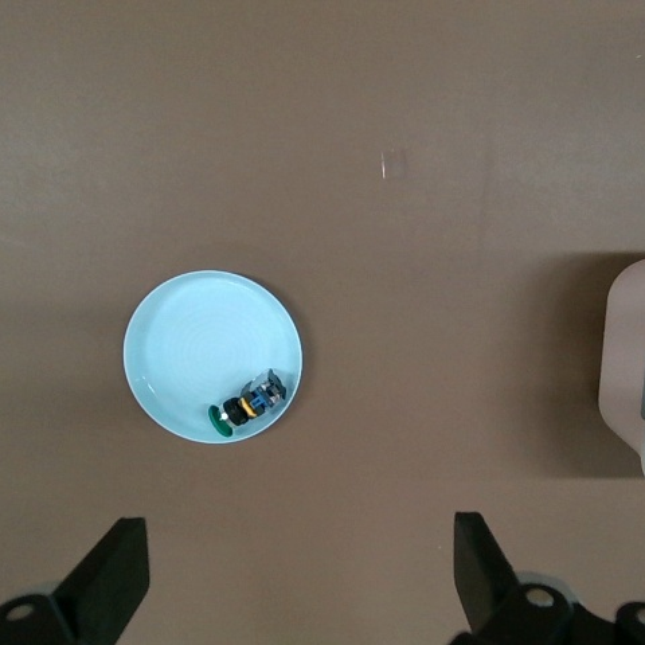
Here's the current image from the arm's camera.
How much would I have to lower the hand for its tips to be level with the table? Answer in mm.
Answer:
I'd estimate 397 millimeters.
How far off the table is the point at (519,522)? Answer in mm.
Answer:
Its height is 0 millimeters.
